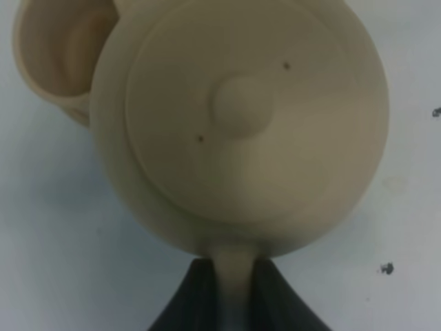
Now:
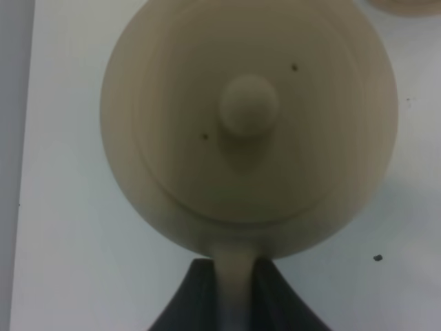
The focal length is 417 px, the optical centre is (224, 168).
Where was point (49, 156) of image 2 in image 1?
out of view
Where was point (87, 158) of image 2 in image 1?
out of view
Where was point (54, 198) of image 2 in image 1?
out of view
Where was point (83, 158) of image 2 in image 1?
out of view
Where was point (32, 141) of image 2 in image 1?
out of view
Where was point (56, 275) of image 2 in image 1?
out of view
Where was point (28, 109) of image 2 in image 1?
out of view
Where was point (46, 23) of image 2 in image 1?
out of view
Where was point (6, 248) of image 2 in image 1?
out of view
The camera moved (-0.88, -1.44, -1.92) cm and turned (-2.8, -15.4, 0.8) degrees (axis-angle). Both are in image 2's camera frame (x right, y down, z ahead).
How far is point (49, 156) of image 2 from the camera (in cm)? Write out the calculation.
Match in image 1: out of view, so can't triangulate
Depth ≈ 29.9 cm
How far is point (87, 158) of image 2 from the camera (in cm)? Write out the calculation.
Match in image 1: out of view, so can't triangulate
Depth ≈ 28.8 cm
